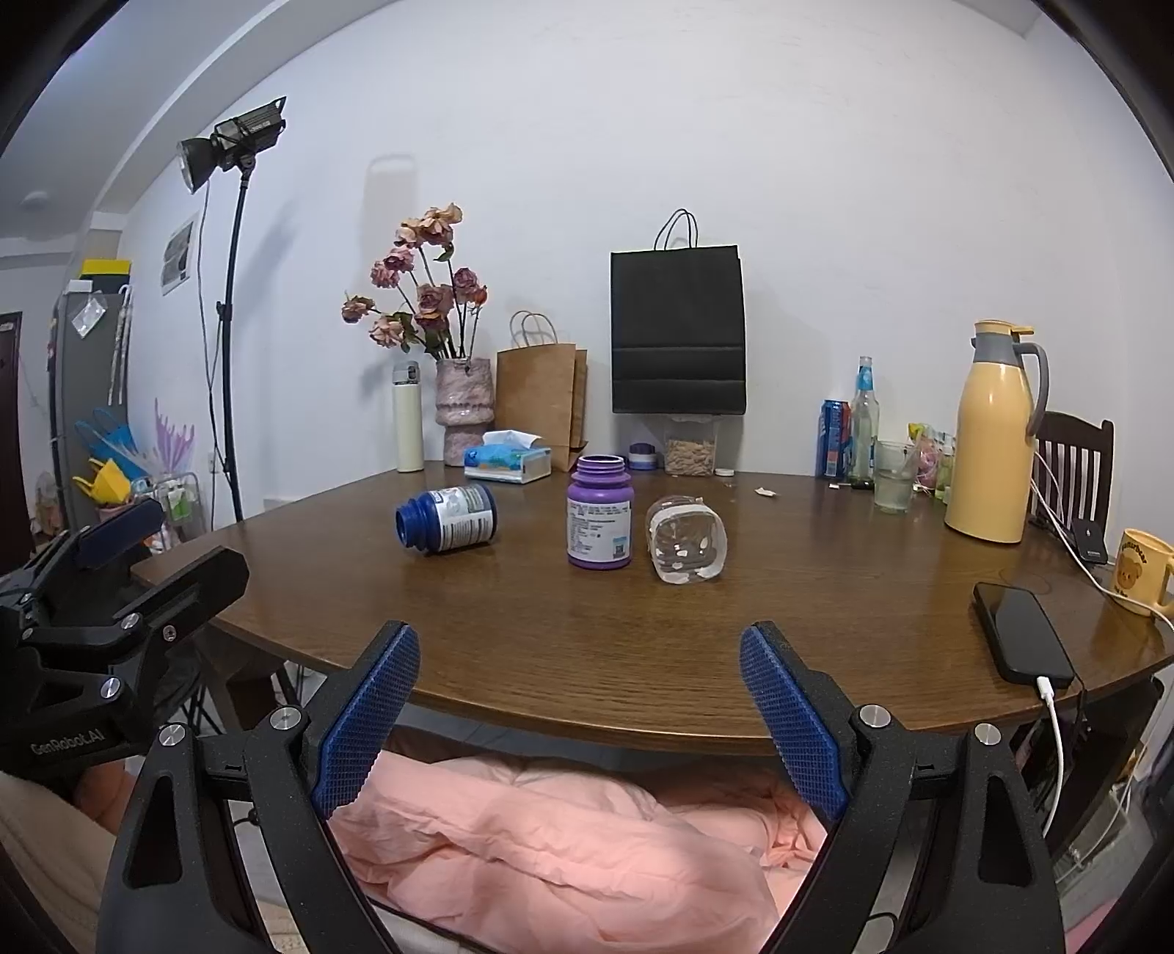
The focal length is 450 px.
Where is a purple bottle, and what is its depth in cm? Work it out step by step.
Location: (601, 494)
Edges: (600, 455), (600, 569)
Size in pixels = 569 - 455 = 114 px
Physical size ~ 10.3 cm
Distance = focal length * physical size / size in pixels = 450 * 10.3 / 114 = 40.7 cm
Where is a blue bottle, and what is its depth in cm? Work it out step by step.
Location: (450, 518)
Edges: (441, 490), (451, 548)
Size in pixels = sqrt((451 - 441)**2 + (548 - 490)**2) = 59 px
Physical size ~ 5.9 cm
Distance = focal length * physical size / size in pixels = 450 * 5.9 / 59 = 45.0 cm
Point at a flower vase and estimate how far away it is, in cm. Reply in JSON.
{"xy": [462, 379], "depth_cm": 90.6}
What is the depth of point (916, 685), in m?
0.21
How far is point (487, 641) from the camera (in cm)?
29.1
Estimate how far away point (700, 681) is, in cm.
24.4
